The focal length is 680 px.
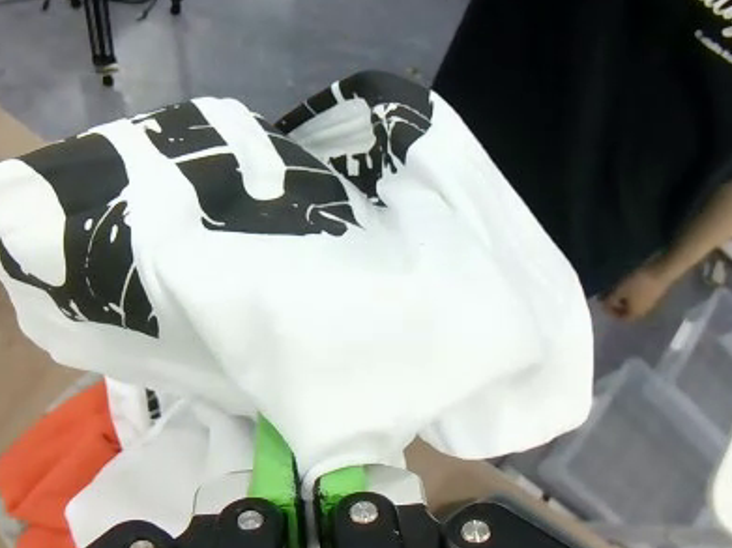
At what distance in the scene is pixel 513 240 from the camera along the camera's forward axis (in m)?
0.154

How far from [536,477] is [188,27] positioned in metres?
1.513

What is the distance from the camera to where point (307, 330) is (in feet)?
0.441

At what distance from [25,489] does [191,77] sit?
1.410 metres

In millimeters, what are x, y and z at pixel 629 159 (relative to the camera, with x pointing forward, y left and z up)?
(527, -217, 93)

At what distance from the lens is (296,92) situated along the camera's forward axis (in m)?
1.775

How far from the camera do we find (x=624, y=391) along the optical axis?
5.427 ft

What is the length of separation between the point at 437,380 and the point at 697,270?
2038mm

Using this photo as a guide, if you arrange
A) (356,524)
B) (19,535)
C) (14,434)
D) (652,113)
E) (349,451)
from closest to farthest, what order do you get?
(356,524), (349,451), (652,113), (19,535), (14,434)

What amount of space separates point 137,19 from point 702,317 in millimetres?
1769

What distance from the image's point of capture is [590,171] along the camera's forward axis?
0.553 metres

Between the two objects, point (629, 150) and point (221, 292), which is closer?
point (221, 292)

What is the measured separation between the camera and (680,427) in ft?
5.452

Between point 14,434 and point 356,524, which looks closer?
point 356,524

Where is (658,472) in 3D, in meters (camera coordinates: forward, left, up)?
(1.679, -0.791, -0.537)

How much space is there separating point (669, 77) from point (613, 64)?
44 millimetres

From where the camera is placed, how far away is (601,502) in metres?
1.604

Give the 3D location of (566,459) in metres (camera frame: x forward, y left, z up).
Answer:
(1.610, -0.500, -0.462)

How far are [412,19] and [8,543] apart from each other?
70.57 inches

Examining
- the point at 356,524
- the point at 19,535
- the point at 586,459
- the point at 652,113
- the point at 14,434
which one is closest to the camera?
the point at 356,524

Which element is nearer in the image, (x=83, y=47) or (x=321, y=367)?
(x=321, y=367)

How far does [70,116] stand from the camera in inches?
63.71

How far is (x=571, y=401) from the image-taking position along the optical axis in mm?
157
